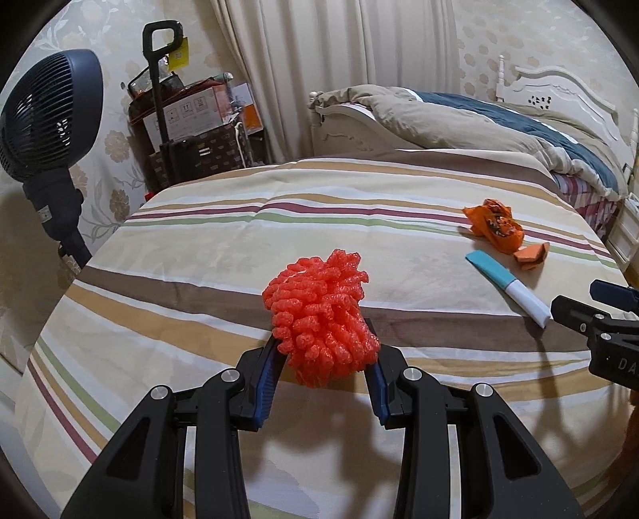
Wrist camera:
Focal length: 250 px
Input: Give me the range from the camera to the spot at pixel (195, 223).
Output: 26.9 cm
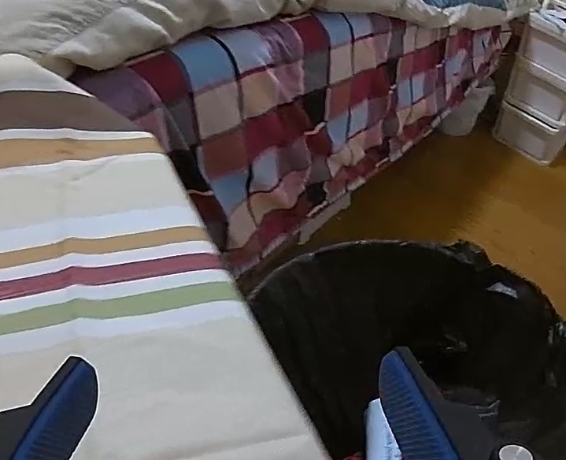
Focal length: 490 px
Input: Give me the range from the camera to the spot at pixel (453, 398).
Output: 37.5 cm
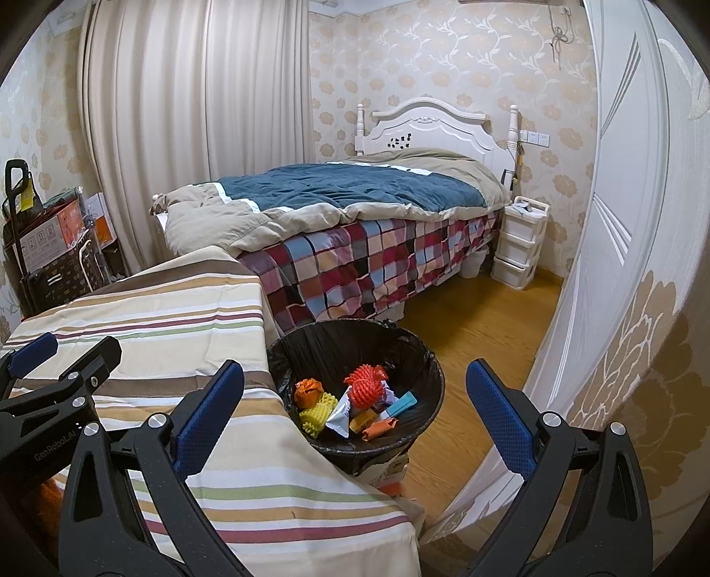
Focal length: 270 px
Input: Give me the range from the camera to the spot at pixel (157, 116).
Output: 128.2 cm
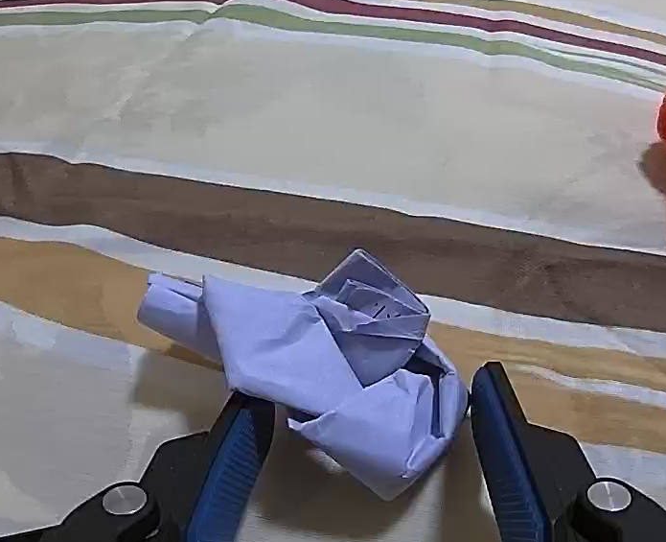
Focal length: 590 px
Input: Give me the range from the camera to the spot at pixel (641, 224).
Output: 16.1 cm
